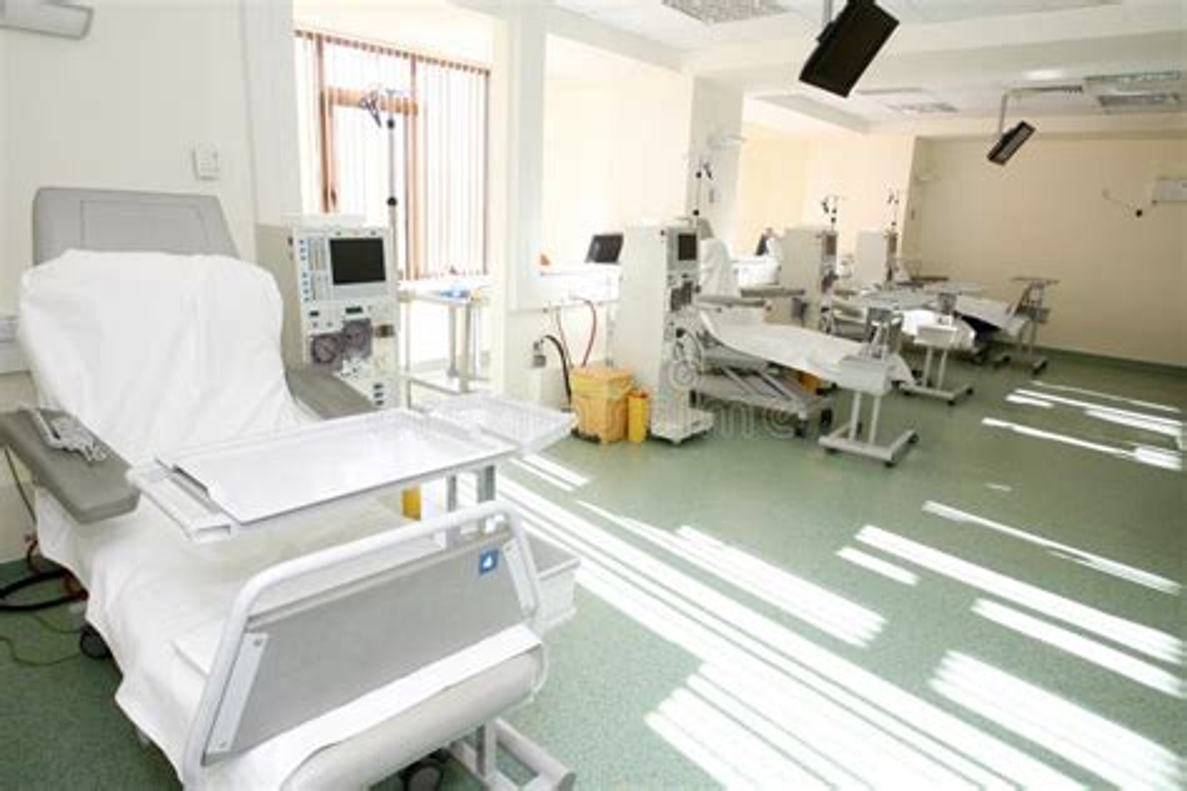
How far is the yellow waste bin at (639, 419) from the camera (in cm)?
466.4
